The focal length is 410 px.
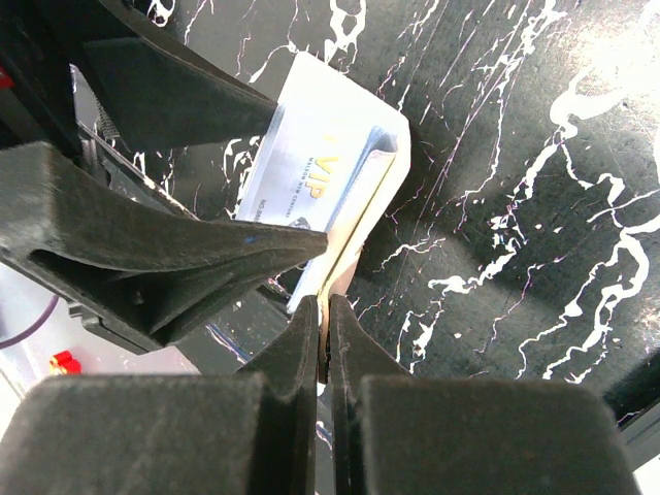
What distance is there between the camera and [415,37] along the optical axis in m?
0.202

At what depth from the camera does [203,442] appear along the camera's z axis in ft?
0.099

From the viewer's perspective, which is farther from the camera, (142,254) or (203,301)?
(203,301)

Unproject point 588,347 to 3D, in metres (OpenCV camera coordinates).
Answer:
(0.124, 0.046, 0.192)

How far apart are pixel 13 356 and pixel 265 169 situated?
0.720 meters

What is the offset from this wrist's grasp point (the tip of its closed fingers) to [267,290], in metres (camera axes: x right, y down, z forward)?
(-0.046, 0.009, 0.158)

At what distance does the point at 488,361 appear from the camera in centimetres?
22.1

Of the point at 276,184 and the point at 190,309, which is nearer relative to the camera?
the point at 190,309

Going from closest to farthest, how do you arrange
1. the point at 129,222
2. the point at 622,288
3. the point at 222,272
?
the point at 129,222, the point at 222,272, the point at 622,288

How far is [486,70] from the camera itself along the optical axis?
18.9 centimetres

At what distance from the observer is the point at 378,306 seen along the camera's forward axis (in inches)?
9.92

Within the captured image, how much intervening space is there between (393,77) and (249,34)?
0.351 ft

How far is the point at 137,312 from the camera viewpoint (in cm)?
13.6

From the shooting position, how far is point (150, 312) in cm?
14.3

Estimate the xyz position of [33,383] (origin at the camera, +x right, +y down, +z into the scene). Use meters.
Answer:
(-0.485, 0.214, 0.652)

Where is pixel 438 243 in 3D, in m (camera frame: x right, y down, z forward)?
(0.059, -0.004, 0.221)

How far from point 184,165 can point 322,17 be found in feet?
0.524

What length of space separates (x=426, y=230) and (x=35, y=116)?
17.7cm

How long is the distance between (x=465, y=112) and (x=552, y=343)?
0.123 meters

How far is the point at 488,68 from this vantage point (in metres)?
0.188

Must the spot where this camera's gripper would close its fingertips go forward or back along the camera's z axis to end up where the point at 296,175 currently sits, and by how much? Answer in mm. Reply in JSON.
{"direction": "forward", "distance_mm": 65}

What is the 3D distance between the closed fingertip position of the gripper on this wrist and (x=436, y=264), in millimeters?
97

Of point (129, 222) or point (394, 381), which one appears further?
point (129, 222)

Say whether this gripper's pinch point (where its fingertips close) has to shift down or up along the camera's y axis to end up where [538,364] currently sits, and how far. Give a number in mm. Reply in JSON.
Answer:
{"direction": "down", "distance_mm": 38}

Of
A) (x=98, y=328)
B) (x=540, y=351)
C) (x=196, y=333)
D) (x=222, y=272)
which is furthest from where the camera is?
(x=196, y=333)

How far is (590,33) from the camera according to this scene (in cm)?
16.4

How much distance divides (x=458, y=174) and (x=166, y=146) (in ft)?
0.475
